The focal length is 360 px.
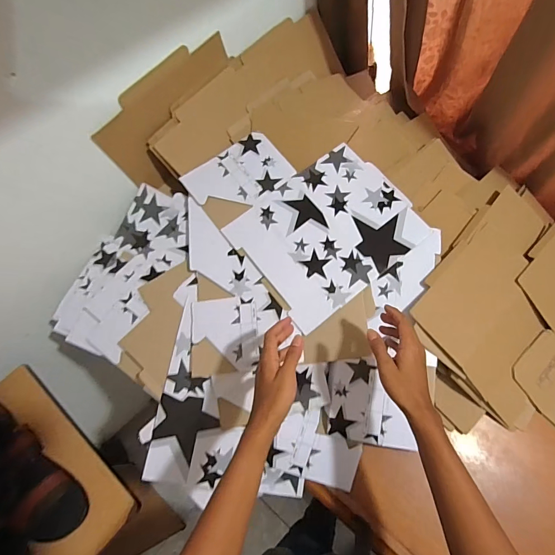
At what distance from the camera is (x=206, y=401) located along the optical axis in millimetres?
687

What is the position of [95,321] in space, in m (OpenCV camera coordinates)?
(-0.343, 0.088, 0.771)

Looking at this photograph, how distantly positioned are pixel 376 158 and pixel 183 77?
16.69 inches

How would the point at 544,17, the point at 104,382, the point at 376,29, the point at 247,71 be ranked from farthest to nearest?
the point at 104,382 > the point at 376,29 > the point at 247,71 > the point at 544,17

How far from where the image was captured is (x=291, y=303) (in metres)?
0.691

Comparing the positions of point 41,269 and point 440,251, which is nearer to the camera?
point 440,251

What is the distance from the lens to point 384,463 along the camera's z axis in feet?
2.146

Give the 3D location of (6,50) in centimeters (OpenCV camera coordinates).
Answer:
(-35.2, -30.3, 54.7)

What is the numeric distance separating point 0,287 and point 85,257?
6.31 inches

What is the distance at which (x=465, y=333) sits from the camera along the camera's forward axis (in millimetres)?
632

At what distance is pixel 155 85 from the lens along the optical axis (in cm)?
71.4

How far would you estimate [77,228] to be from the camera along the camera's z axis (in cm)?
87.1

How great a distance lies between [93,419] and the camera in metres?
1.187

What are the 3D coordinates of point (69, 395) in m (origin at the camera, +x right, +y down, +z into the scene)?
(-0.528, 0.311, 1.044)

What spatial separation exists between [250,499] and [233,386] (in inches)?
10.16

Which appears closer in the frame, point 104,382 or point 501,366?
point 501,366

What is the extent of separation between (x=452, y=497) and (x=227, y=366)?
0.423 m

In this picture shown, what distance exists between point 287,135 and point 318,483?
723 millimetres

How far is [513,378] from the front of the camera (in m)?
0.641

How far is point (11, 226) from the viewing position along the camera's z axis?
0.779 meters

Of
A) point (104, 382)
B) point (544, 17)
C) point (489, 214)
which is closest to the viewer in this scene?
point (544, 17)

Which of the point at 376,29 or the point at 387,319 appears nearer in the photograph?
the point at 387,319

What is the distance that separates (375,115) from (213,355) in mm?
658
